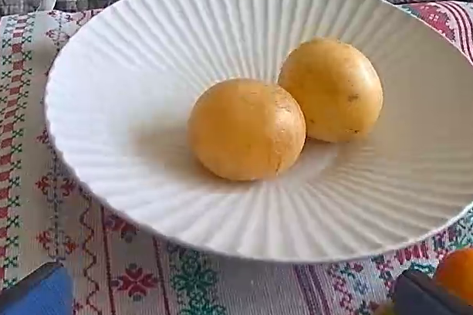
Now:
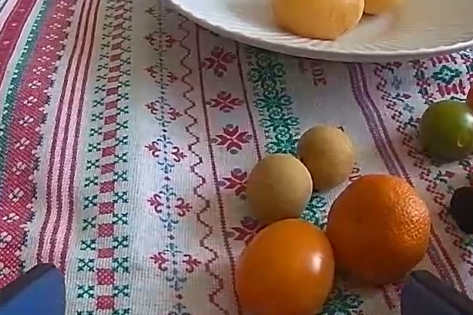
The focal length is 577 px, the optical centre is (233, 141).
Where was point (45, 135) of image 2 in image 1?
out of view
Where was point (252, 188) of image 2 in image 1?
out of view
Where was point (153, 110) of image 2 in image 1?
hidden
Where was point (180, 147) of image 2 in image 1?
out of view
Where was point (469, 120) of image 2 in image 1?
out of view
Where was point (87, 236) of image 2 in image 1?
out of view
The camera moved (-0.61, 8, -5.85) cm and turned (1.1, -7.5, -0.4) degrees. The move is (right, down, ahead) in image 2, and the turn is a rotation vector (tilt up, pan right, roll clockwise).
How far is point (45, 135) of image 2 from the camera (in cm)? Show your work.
Same point in image 1: out of view, so can't triangulate
Depth by eye ≈ 25.3 cm
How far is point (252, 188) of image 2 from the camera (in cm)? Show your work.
Same point in image 1: out of view, so can't triangulate
Depth by eye ≈ 21.9 cm
